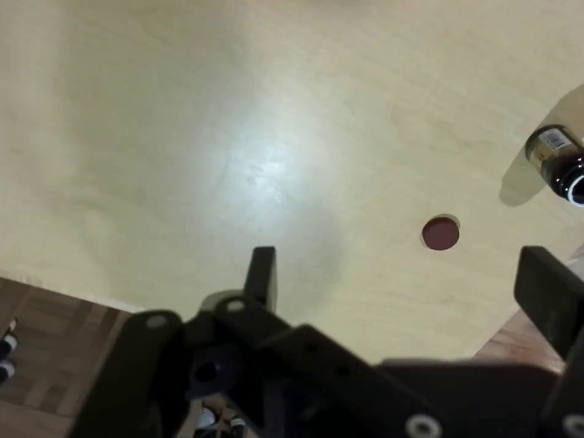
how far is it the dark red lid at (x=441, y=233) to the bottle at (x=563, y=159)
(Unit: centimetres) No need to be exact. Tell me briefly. Roughly 15 centimetres in a straight line.
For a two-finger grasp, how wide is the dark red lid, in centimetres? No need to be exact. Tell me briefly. Around 4 centimetres across.
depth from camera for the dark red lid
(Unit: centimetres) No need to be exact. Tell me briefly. I'd estimate 50 centimetres.
